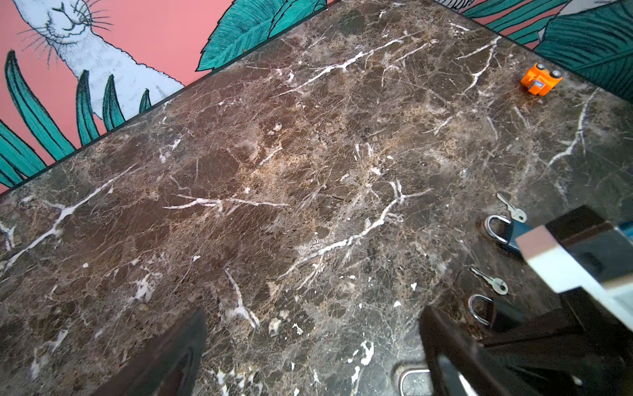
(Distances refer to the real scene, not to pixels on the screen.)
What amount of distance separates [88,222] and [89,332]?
0.129m

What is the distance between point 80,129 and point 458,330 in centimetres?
52.4

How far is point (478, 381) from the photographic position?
0.204 ft

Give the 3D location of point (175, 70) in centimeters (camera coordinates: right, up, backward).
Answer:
(-24.0, 20.2, -39.7)

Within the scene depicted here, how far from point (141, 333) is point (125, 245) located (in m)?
0.104

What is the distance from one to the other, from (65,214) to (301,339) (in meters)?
0.350

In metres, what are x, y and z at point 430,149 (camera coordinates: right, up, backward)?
(0.179, 0.058, -0.329)

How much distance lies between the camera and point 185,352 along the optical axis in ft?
0.266

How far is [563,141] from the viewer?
1.078 feet

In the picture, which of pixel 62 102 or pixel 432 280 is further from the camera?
pixel 62 102

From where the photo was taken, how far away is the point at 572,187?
299mm

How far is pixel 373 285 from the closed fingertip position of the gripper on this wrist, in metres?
0.186

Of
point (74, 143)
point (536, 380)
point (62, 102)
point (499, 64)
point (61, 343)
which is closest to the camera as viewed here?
point (536, 380)

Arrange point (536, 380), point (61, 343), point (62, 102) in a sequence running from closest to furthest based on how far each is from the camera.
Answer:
point (536, 380) → point (61, 343) → point (62, 102)

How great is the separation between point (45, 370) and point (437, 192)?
484 mm

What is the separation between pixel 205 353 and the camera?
23.3cm

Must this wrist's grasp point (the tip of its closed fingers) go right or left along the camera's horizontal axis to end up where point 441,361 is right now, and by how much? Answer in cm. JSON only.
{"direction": "right", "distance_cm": 4.9}

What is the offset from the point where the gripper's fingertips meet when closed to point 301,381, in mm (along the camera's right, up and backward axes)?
(-7, -128, -128)

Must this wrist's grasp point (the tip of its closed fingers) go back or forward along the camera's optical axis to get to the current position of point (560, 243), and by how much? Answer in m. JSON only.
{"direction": "forward", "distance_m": 0.040}

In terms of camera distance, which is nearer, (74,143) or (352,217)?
(352,217)

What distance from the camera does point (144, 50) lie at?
352 millimetres

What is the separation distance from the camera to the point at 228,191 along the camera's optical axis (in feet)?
1.014

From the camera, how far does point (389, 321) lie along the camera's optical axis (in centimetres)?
24.1

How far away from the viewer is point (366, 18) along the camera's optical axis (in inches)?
18.19

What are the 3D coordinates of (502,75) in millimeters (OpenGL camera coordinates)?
(336, 188, -386)

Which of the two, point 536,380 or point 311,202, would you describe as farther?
point 311,202

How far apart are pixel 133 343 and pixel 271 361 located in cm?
15.1
